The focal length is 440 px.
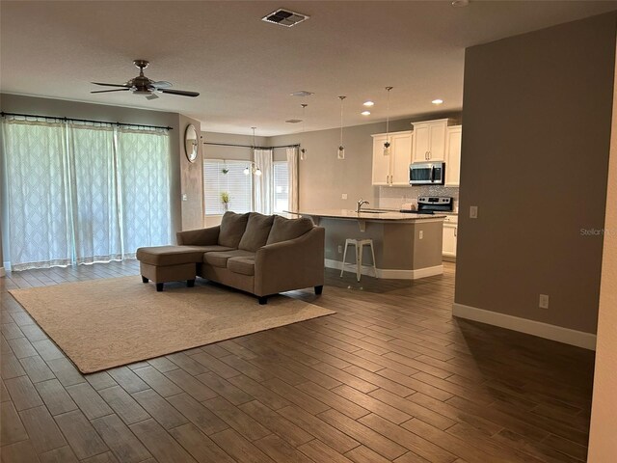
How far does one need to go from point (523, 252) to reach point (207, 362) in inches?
116

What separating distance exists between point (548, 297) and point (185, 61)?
426 centimetres

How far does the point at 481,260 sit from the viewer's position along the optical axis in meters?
4.38

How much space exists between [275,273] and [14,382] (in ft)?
8.58

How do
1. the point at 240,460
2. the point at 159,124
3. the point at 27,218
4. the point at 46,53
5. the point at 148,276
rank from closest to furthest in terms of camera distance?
the point at 240,460 < the point at 46,53 < the point at 148,276 < the point at 27,218 < the point at 159,124

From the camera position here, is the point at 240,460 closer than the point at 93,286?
Yes

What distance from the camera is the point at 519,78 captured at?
13.2 feet

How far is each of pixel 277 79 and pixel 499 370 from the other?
13.5 feet

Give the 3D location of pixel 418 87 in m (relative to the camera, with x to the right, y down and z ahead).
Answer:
(1.46, -1.91, 5.89)

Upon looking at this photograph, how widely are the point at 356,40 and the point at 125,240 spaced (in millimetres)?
5558

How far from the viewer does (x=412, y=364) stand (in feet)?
11.0

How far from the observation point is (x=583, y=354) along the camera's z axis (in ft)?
11.7

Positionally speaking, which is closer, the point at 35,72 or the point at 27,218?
the point at 35,72

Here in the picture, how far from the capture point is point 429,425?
246 cm

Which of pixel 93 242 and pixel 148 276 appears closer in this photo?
pixel 148 276

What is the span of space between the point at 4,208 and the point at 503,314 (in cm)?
685

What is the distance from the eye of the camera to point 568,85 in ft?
12.2

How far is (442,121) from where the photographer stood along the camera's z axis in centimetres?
762

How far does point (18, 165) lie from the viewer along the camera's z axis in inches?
261

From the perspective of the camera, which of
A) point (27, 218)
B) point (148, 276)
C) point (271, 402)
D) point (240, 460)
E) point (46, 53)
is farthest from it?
point (27, 218)

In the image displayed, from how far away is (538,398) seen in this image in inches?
110

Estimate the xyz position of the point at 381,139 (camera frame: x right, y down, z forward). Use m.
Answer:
(1.44, -1.83, 8.82)

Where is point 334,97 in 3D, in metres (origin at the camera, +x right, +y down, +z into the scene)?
(0.38, -2.01, 6.68)
